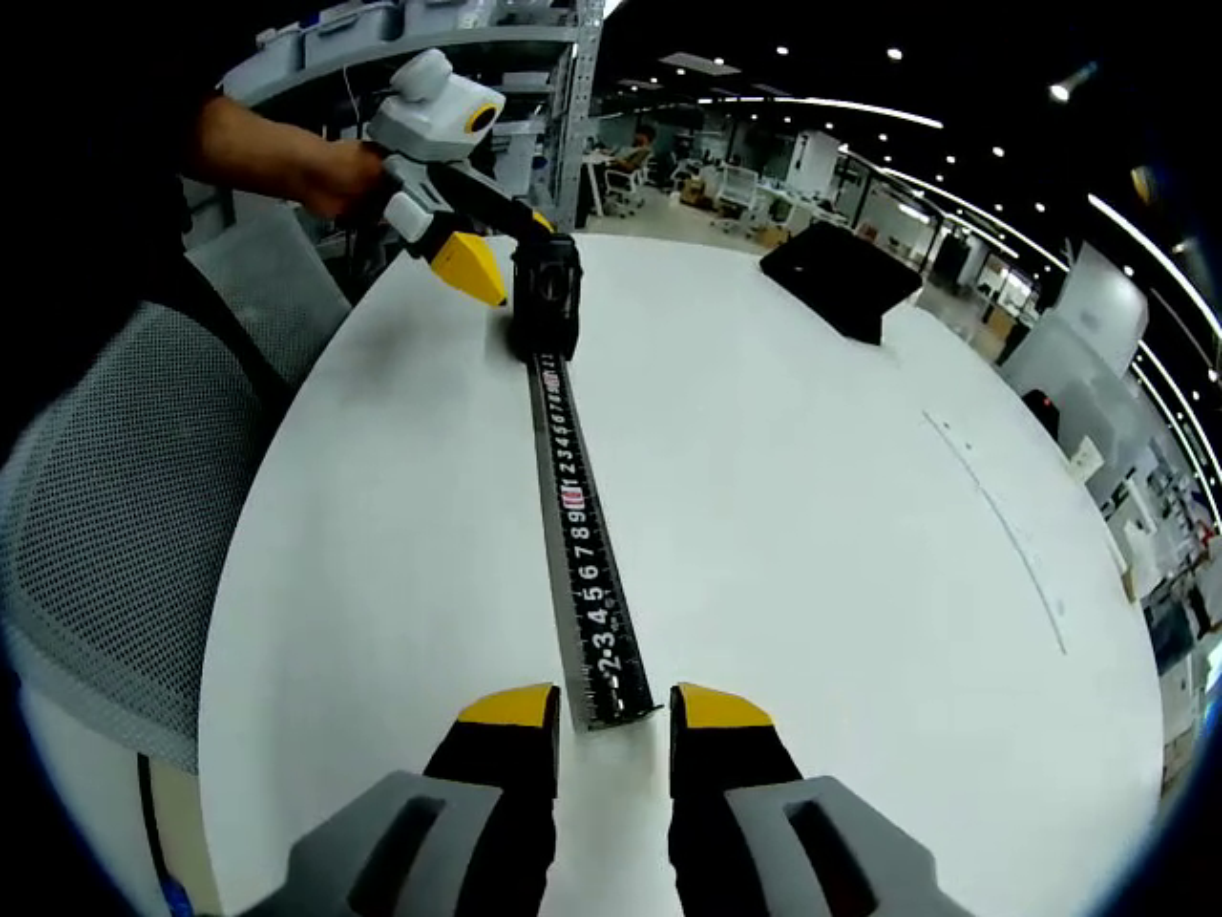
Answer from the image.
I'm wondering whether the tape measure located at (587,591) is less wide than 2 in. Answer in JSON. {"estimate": true}
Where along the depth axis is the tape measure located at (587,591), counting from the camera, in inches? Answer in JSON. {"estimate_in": 6.5}
